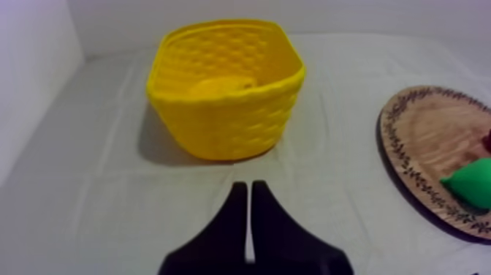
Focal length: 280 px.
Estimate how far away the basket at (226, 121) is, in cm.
33.3
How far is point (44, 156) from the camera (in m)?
0.41
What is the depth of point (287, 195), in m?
0.34
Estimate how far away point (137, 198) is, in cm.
34.4
